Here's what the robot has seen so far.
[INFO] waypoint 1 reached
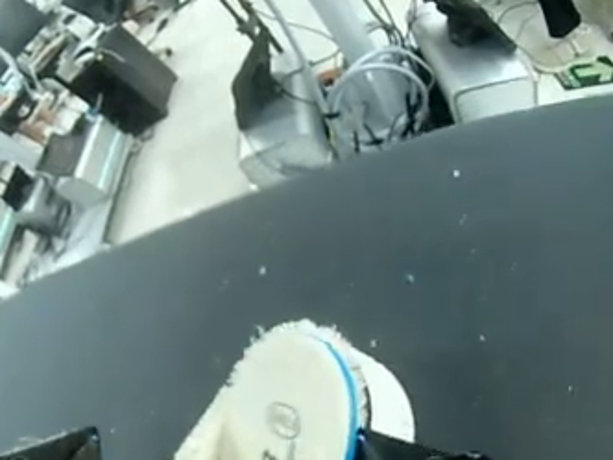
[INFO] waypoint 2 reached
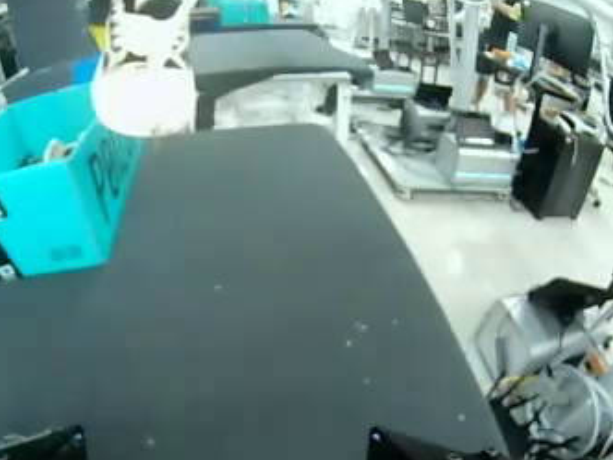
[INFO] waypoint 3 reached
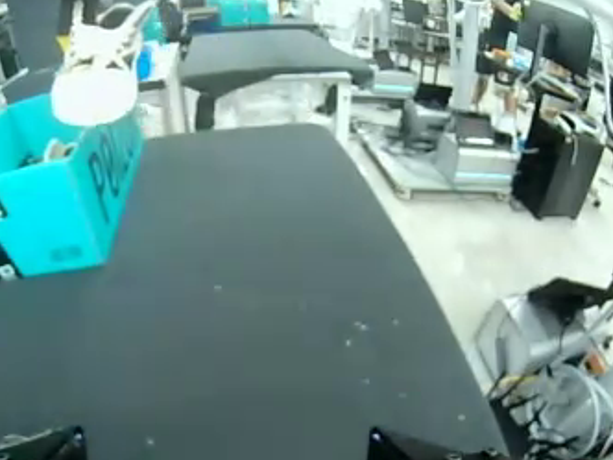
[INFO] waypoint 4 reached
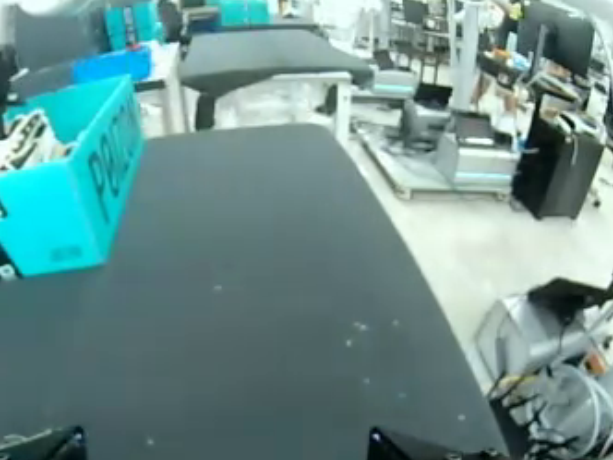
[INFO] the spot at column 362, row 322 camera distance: 403 mm.
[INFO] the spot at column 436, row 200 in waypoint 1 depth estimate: 202 mm.
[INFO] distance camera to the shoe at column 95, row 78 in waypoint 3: 347 mm.
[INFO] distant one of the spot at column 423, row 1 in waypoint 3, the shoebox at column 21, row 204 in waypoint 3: The spot at column 423, row 1 in waypoint 3.
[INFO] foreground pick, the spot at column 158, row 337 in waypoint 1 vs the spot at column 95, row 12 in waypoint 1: The spot at column 158, row 337 in waypoint 1.
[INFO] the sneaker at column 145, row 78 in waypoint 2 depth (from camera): 303 mm.
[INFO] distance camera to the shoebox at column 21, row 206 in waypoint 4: 368 mm.
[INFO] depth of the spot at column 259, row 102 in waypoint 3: 2801 mm.
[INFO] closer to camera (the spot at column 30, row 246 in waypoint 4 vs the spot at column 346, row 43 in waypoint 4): The spot at column 30, row 246 in waypoint 4.
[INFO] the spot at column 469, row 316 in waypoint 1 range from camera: 165 mm.
